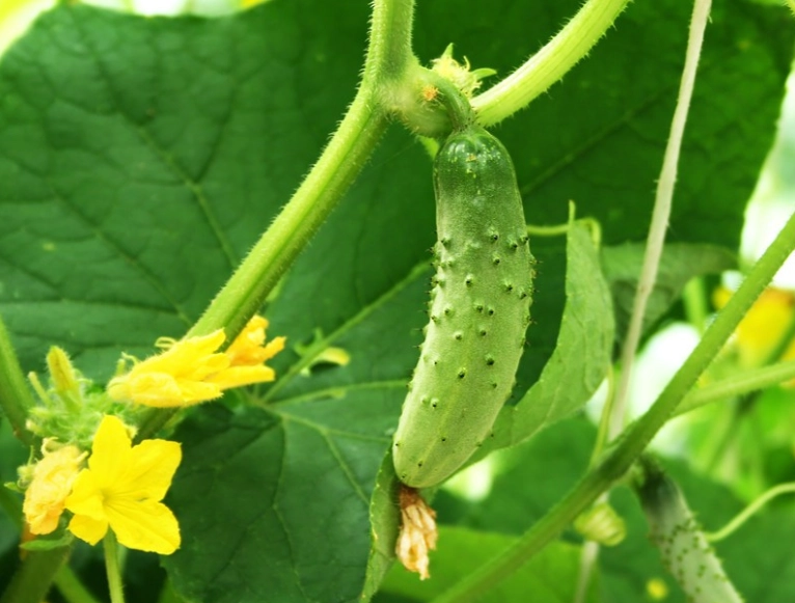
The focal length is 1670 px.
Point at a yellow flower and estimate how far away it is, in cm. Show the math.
Location: (199, 368)
Opposite edges: (108, 393), (282, 344)
Size in the image = √((282 - 108)² + (393 - 344)²) = 181 px
True size ≈ 5.2 cm
Distance from the camera = focal length · true size / size in the image = 1670 · 5.2 / 181 = 48.0 cm
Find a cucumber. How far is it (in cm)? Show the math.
Location: (467, 309)
Opposite edges: (442, 481), (495, 138)
Size in the image = √((495 - 442)² + (481 - 138)²) = 347 px
True size ≈ 9.9 cm
Distance from the camera = focal length · true size / size in the image = 1670 · 9.9 / 347 = 47.6 cm
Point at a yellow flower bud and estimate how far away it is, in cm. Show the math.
Location: (51, 487)
Opposite edges: (32, 532), (67, 445)
Size in the image = √((67 - 32)² + (532 - 445)²) = 94 px
True size ≈ 2.6 cm
Distance from the camera = focal length · true size / size in the image = 1670 · 2.6 / 94 = 46.2 cm
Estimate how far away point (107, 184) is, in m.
0.631
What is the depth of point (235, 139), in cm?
64.9
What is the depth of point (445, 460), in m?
0.488
